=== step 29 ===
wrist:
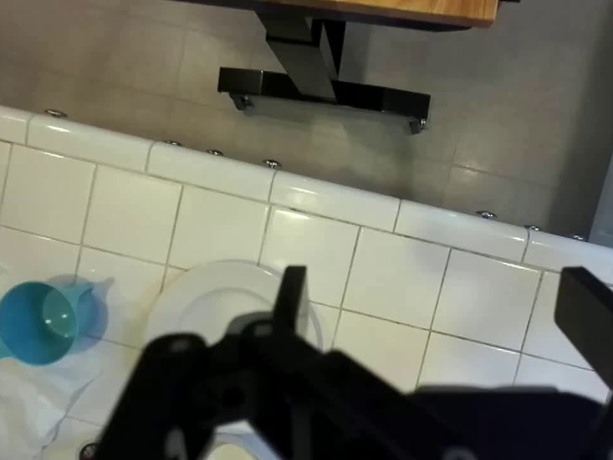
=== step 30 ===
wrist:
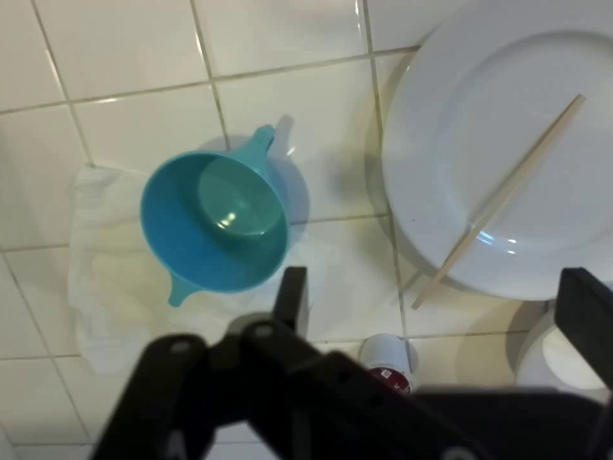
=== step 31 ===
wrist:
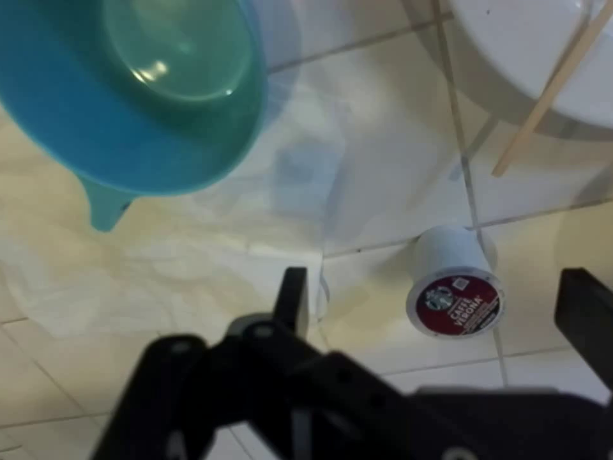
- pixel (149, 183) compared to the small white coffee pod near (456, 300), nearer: pixel (149, 183)
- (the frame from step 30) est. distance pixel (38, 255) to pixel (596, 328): 42.7 centimeters
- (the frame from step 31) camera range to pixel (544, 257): 25.5 centimeters
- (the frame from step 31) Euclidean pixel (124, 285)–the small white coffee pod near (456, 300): 20.7 centimeters
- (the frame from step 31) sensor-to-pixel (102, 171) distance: 18.6 centimeters
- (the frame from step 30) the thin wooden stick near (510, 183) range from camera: 30.8 centimeters
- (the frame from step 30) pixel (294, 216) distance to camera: 35.9 centimeters
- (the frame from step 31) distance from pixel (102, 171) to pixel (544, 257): 22.6 centimeters
